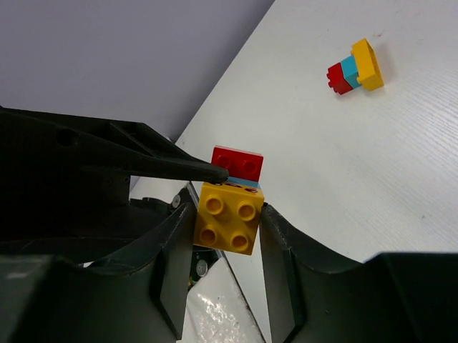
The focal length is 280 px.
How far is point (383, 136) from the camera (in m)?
0.354
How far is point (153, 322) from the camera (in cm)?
7.0
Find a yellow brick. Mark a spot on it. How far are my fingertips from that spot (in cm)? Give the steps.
Where the fingertips would meet: at (226, 209), depth ≈ 14.9 cm
Yellow brick: at (369, 78), depth ≈ 36.0 cm
Forward = object depth - fingertip depth = 36.0 - 14.9 = 21.1 cm
Right of the fingertips ≈ 18.4 cm
Down from the fingertips ≈ -13.9 cm
Total distance = √(forward² + right² + down²) = √(21.1² + 18.4² + (-13.9)²) = 31.3 cm
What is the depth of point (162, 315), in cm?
7.8
